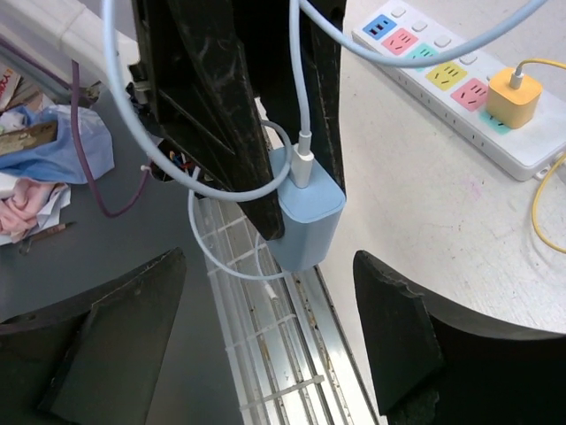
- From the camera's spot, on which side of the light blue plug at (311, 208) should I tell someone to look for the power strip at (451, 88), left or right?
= right
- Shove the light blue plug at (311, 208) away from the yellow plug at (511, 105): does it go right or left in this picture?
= left
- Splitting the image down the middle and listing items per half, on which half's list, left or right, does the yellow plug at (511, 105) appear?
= right
